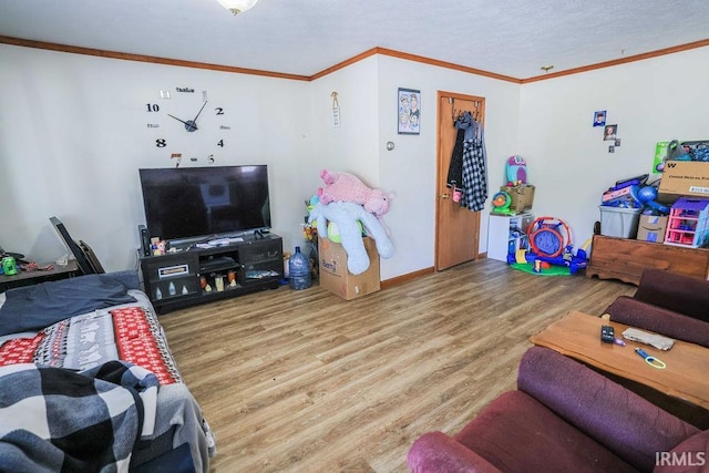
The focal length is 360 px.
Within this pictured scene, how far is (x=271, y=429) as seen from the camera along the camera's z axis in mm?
1869

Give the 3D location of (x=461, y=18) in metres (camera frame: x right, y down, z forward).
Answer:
(0.80, -1.64, 2.69)

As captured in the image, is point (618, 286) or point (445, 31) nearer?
point (445, 31)

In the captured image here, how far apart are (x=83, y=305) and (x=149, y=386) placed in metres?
1.60

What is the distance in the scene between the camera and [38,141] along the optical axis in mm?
3049

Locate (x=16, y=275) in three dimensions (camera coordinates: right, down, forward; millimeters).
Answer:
(-2520, 289, 2666)

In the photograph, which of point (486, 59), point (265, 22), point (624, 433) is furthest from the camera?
point (486, 59)

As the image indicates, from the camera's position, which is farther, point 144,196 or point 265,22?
point 144,196

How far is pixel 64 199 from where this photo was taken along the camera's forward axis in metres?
3.20

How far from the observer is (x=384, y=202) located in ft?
11.3

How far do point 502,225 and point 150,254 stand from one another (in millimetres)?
4046

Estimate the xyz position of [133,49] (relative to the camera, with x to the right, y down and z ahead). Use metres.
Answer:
(-1.95, -1.65, 3.16)

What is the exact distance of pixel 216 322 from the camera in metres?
3.11

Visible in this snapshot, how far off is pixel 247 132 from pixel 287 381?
2.82 metres

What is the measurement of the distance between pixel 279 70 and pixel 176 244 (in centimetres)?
219

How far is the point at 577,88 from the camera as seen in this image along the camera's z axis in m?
4.27

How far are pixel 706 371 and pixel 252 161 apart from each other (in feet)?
13.0

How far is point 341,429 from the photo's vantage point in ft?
6.11

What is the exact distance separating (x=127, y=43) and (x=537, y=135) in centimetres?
466

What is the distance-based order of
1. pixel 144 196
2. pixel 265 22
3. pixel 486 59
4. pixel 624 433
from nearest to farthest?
pixel 624 433 → pixel 265 22 → pixel 144 196 → pixel 486 59

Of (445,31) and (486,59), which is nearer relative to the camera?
(445,31)

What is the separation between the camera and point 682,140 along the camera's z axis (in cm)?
362

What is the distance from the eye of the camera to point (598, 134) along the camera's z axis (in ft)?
13.7
